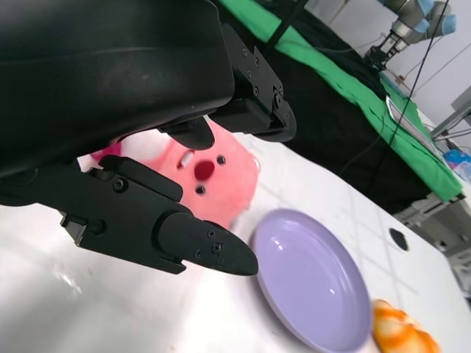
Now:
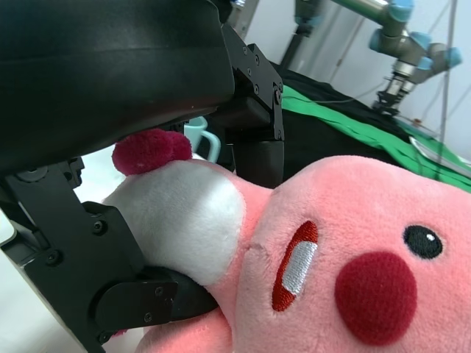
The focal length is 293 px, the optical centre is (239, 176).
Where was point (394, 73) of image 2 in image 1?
[391, 32]
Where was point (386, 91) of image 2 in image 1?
[380, 47]
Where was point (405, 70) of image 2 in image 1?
[401, 30]
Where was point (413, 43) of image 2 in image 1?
[416, 5]
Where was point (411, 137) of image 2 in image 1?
[387, 96]
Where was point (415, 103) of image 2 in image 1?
[404, 60]
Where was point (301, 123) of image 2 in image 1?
[297, 69]
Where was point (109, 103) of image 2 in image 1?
on the gripper
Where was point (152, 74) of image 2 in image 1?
on the gripper
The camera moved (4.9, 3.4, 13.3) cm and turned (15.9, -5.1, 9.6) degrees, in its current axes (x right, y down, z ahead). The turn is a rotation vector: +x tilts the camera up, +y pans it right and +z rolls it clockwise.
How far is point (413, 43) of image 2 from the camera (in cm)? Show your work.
Match in image 1: (416, 5)
Lens distortion: small
With the camera's turn undone = (416, 5) rotated by (-15.9, 5.1, -9.6) degrees = (405, 69)
Disparity in y = 69 - 43 = 26 px
Pixels from centre = 69 - 176 = -107 px
Depth = (focal length * move down - pixels from centre * move ahead) / disparity = (293 * 3.4 - (-107) * 13.3) / 26 = (996.2 - (-1423.1)) / 26 = 2419.3 / 26 = 93.1 cm
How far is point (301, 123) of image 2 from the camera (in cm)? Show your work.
Match in image 1: (297, 69)
Lens distortion: small
With the camera's turn undone = (297, 69) rotated by (-15.9, 5.1, -9.6) degrees = (309, 143)
Disparity in y = 143 - 123 = 20 px
Pixels from centre = 143 - 176 = -33 px
Depth = (focal length * move down - pixels from centre * move ahead) / disparity = (293 * 3.4 - (-33) * 13.3) / 20 = (996.2 - (-438.9)) / 20 = 1435.1 / 20 = 71.8 cm
